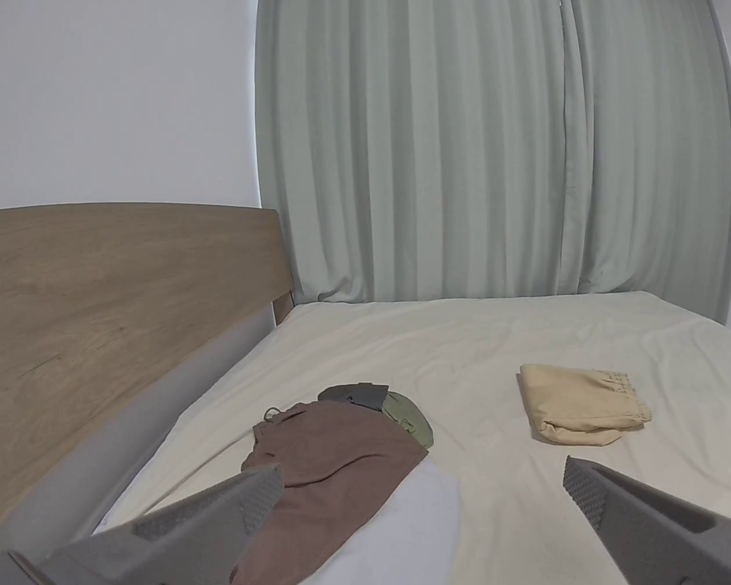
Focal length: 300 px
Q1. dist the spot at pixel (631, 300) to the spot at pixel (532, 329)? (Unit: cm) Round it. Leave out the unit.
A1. 76

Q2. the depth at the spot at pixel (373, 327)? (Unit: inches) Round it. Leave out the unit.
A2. 44

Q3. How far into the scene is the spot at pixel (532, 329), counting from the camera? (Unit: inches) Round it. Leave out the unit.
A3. 37

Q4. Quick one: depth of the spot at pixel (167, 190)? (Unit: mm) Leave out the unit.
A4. 795

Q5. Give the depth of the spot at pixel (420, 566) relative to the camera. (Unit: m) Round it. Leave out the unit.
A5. 0.25

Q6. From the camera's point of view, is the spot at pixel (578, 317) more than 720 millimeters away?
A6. yes

